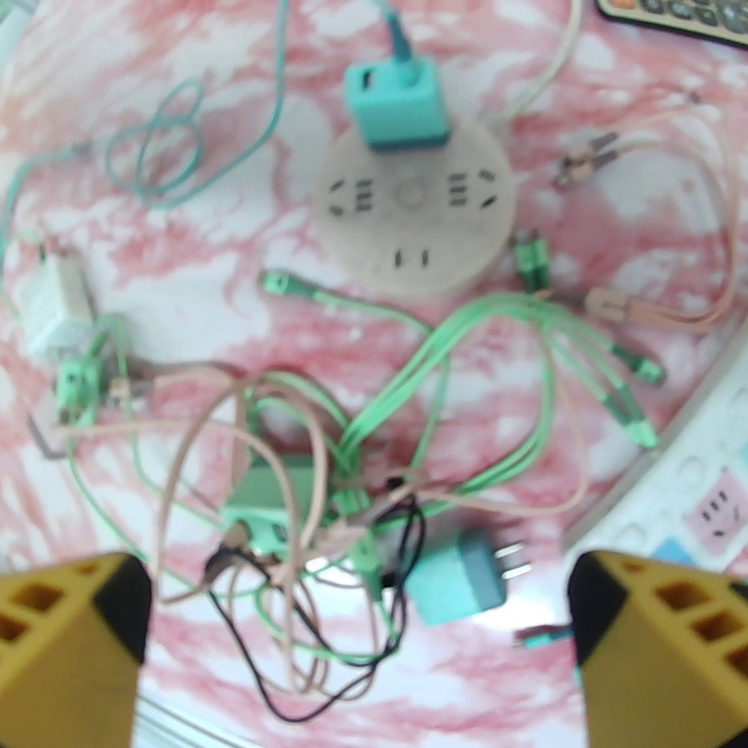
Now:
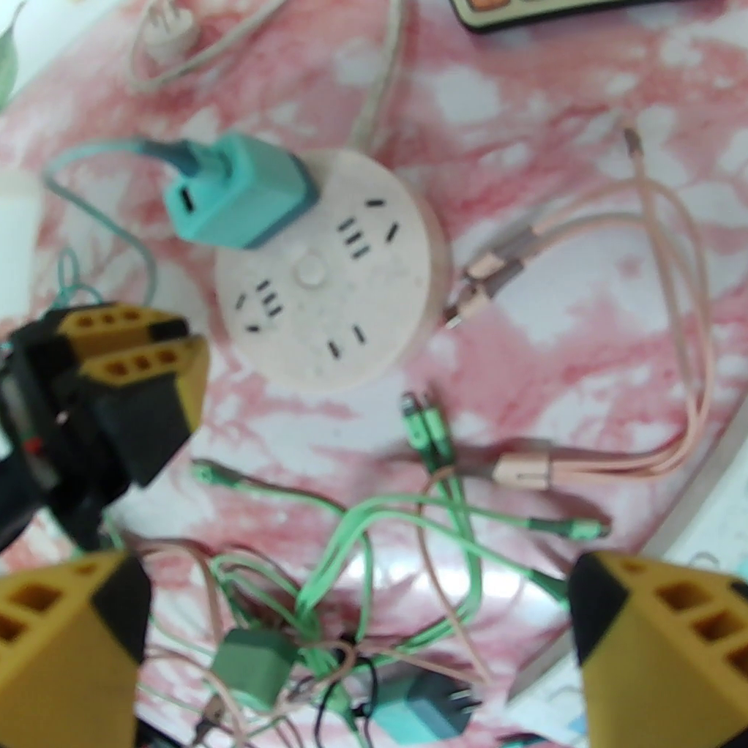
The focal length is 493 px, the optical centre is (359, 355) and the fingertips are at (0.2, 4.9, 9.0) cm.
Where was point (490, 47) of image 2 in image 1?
[613, 30]
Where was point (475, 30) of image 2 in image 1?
[607, 17]
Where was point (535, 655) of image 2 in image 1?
[584, 512]
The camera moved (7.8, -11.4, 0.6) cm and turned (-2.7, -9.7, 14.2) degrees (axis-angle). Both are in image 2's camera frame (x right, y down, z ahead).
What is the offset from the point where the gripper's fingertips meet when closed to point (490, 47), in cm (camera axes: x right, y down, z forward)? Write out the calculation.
Same point in image 1: (613, 30)
Lens distortion: too large to triangulate
Depth by eye ≈ 17.7 cm
Right of the camera ≈ 5.8 cm
Down from the camera ≈ -13.6 cm
From the fingertips = (right, down, depth) - fingertips = (5.8, -13.6, 17.7) - (0.2, 4.9, 9.0) = (5.6, -18.5, 8.7) cm
If I closed now, would that point be between the fingertips? no
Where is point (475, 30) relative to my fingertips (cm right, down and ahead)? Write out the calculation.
Same point in image 1: (607, 17)
Lens distortion: too large to triangulate
Depth by eye ≈ 16.9 cm
Right of the camera ≈ 5.0 cm
Down from the camera ≈ -13.9 cm
From the fingertips = (right, down, depth) - fingertips = (5.0, -13.9, 16.9) - (0.2, 4.9, 9.0) = (4.8, -18.8, 7.9) cm
If I closed now, would that point be between the fingertips? no
